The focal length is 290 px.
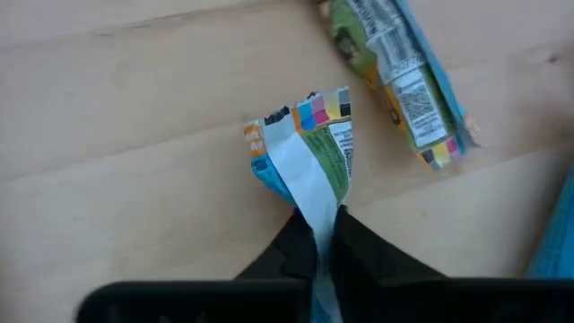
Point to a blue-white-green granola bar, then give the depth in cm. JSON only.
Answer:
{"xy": [304, 157], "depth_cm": 9.2}

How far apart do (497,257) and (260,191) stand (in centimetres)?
11.5

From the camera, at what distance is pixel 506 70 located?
0.14 metres

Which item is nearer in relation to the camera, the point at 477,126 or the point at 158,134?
the point at 158,134

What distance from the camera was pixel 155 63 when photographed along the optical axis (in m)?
0.11

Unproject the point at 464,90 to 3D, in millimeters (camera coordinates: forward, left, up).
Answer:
(135, -82, 35)

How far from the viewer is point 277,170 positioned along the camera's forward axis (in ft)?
0.30

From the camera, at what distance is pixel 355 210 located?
12.5cm

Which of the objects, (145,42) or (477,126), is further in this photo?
(477,126)

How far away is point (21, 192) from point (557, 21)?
0.25 m

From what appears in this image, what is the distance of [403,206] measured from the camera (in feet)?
0.42

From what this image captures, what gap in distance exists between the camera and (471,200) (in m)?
0.13

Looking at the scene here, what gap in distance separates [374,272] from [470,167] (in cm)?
10.1

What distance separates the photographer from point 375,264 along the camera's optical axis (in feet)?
0.21

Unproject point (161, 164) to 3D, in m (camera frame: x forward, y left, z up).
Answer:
(0.114, 0.050, 0.000)

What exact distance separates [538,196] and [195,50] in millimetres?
172

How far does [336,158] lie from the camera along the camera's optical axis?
0.309ft

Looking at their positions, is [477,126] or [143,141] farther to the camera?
[477,126]
